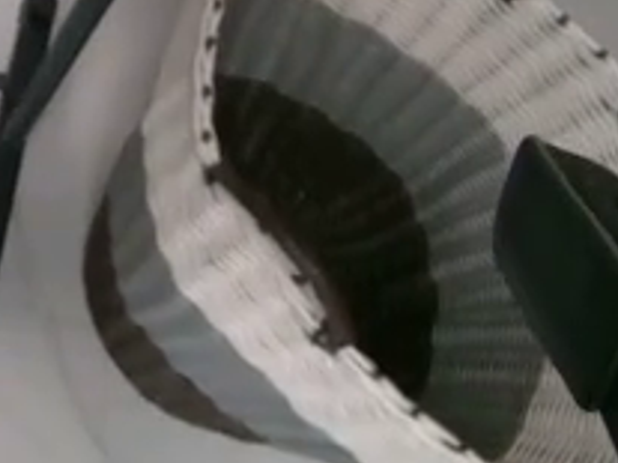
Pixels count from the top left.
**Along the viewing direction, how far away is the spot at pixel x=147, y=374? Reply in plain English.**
From the viewpoint of this photo, the spot at pixel x=147, y=374 is 959 millimeters away.

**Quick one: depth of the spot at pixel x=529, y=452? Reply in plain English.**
The range from the camera to the spot at pixel x=529, y=452 is 842 millimeters.

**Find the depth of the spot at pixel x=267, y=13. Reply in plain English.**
The spot at pixel x=267, y=13 appears at a camera distance of 880 millimeters.

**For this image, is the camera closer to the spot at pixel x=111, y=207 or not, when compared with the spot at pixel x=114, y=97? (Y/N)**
Y

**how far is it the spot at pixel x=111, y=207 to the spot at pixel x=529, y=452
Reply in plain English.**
Between the spot at pixel x=111, y=207 and the spot at pixel x=529, y=452, the distance is 400 millimeters.

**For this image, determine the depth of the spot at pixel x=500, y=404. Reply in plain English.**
From the lens, the spot at pixel x=500, y=404 is about 905 millimeters away.

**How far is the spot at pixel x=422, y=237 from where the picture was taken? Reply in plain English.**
The spot at pixel x=422, y=237 has a depth from the camera of 1027 millimeters.

